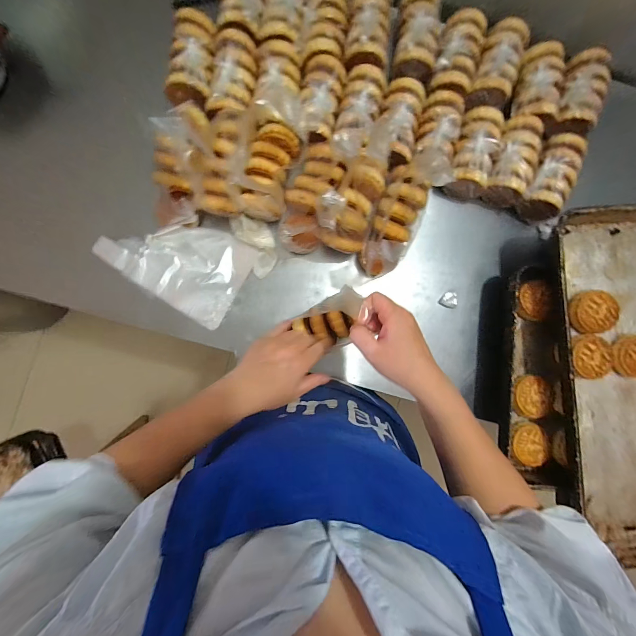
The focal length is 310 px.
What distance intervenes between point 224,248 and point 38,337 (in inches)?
50.83

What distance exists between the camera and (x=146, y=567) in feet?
0.58

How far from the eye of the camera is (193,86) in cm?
54.0

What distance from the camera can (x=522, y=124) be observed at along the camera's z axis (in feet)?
1.89

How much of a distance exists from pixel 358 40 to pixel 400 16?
0.463ft

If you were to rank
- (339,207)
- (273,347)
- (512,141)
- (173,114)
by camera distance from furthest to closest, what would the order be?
(512,141) > (173,114) > (339,207) > (273,347)

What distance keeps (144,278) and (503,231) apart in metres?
0.74

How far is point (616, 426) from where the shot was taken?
0.56 m

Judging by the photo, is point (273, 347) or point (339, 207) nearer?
point (273, 347)

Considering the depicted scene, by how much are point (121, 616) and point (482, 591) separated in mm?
200

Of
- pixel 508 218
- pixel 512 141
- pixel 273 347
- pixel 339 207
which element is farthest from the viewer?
pixel 508 218

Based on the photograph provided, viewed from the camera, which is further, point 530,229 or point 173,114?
point 530,229

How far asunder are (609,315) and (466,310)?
22.4cm

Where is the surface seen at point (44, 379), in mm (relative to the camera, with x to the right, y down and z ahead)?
(-1198, 270, 1348)

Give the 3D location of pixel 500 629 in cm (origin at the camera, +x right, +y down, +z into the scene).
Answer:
(10.1, 17.2, 17.0)

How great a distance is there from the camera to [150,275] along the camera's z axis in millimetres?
597

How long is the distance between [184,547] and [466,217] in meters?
0.69

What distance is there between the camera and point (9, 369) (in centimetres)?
135.9

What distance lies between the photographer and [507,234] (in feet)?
2.14

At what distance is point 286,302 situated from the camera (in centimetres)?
62.4

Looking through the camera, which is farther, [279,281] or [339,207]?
[279,281]

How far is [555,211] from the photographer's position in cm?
60.1

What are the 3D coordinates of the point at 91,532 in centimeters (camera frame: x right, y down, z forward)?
(-19.2, 18.2, 26.0)
